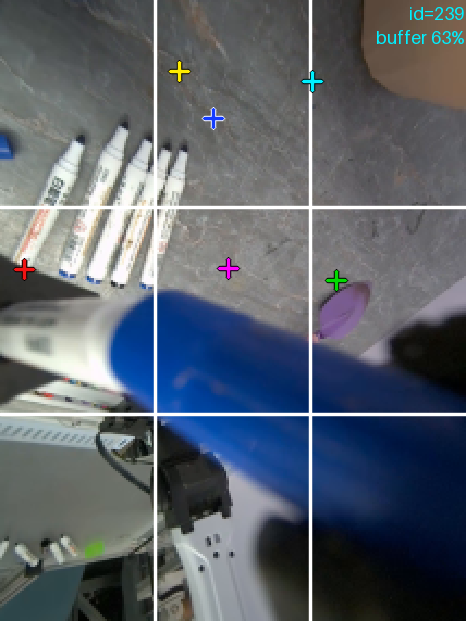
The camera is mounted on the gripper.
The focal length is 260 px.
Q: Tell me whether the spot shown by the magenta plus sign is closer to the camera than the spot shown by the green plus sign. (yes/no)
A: yes
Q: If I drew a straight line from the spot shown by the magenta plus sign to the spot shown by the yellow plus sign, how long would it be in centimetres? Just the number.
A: 16.0
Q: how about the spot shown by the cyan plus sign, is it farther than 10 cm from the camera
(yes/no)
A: yes
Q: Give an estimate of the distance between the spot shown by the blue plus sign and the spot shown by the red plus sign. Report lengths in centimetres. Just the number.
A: 20.0
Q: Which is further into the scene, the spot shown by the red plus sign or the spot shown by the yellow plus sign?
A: spot shown by the yellow plus sign
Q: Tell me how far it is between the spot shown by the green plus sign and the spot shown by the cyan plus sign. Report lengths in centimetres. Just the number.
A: 22.0
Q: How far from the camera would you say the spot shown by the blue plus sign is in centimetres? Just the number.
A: 20.9
